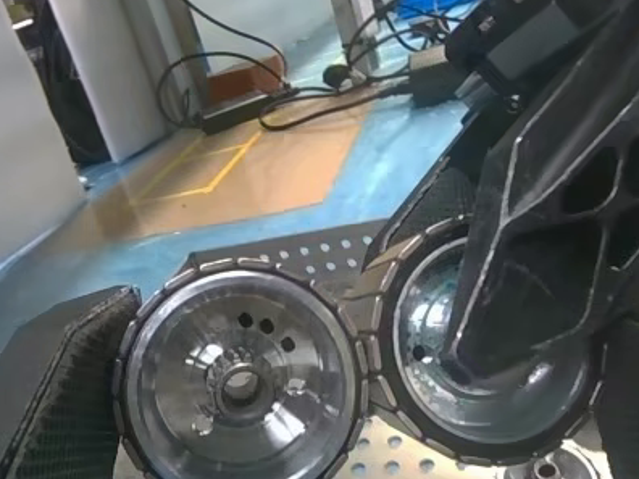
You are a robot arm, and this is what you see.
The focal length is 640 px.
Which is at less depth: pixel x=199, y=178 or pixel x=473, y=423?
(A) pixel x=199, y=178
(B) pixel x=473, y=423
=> B
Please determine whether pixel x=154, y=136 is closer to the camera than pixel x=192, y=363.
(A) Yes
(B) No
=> B
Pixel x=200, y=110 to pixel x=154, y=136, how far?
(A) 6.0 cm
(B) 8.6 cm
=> B
